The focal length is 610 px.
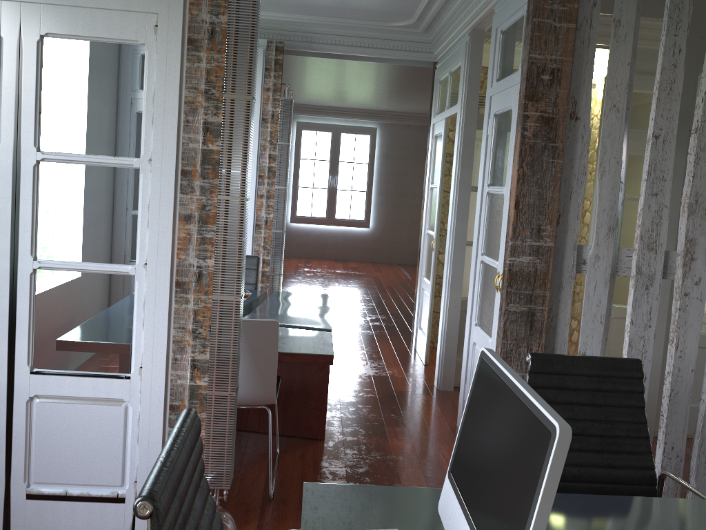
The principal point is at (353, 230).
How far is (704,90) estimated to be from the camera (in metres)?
2.46

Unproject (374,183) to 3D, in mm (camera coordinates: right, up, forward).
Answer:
(419, 934, 12160)

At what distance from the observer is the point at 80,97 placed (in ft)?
7.90

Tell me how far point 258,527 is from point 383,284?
697cm

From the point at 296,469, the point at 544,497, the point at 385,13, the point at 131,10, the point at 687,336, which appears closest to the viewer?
the point at 544,497

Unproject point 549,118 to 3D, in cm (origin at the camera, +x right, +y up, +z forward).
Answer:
(77, 44, 238)

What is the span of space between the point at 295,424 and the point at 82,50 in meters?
2.43

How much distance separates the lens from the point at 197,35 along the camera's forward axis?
7.79ft

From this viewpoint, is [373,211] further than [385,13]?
Yes

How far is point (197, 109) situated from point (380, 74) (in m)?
5.85

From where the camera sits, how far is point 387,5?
4.88 meters

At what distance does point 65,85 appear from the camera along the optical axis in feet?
7.87

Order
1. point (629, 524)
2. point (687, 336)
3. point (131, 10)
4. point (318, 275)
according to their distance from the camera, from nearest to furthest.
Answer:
1. point (629, 524)
2. point (131, 10)
3. point (687, 336)
4. point (318, 275)

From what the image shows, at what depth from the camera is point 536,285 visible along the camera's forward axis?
244 cm

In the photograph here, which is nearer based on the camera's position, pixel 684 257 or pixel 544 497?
pixel 544 497

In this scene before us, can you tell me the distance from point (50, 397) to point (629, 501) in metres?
2.17

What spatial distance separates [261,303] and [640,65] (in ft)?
11.5

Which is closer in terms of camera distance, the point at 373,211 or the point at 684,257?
the point at 684,257

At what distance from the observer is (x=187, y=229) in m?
2.43

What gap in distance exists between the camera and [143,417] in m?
2.50

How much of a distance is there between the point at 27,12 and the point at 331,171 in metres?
9.66

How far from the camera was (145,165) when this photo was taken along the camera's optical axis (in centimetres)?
243

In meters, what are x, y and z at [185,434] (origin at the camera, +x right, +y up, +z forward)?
(-0.36, -0.44, 1.32)
